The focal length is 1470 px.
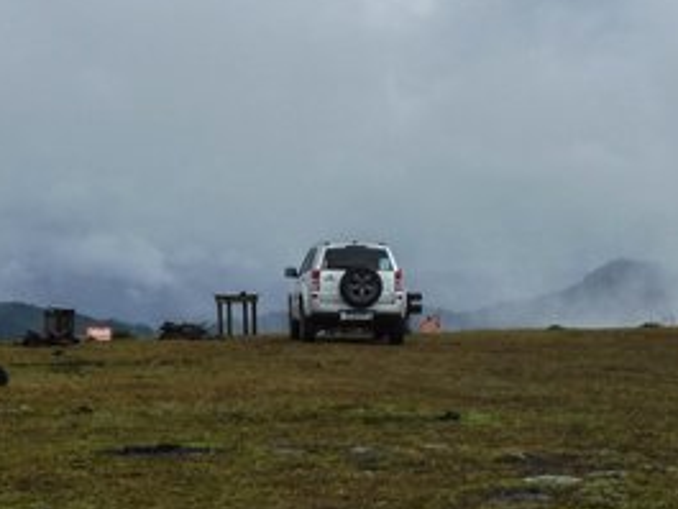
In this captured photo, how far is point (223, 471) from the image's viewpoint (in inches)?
479

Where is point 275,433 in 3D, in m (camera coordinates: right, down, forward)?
(-0.65, 1.84, 15.18)

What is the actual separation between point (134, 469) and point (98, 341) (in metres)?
28.4

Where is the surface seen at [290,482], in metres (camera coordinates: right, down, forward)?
(-0.37, 1.78, 11.55)

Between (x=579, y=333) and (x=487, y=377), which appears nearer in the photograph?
(x=487, y=377)

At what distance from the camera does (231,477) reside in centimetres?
1185

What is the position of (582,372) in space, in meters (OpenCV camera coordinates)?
(4.44, 2.16, 26.61)

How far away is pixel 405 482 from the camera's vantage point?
11507mm

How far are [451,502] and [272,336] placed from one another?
113 feet

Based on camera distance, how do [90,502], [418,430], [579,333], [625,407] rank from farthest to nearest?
[579,333] > [625,407] > [418,430] > [90,502]

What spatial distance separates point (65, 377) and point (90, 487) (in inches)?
520

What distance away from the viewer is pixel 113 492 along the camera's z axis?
11093mm

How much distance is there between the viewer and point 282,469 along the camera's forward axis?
12334mm

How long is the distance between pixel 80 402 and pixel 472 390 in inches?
234

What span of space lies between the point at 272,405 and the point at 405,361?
1092 cm

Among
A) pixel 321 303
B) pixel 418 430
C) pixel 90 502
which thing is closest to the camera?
pixel 90 502

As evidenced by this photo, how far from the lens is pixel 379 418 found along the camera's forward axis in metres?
16.7

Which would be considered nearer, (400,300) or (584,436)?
(584,436)

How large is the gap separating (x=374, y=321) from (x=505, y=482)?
82.1 feet

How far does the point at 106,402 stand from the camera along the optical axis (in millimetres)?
19018

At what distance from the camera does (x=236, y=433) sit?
49.6ft

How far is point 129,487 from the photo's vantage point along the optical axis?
11353 millimetres

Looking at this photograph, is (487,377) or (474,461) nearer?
(474,461)
